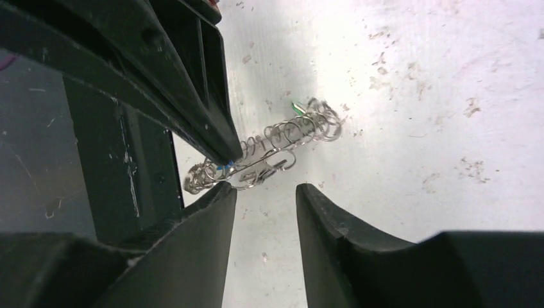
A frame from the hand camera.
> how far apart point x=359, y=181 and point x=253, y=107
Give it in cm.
15.3
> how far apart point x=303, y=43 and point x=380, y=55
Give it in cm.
8.6
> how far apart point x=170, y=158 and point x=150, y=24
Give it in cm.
27.2
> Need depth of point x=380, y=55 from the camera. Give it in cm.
30.7
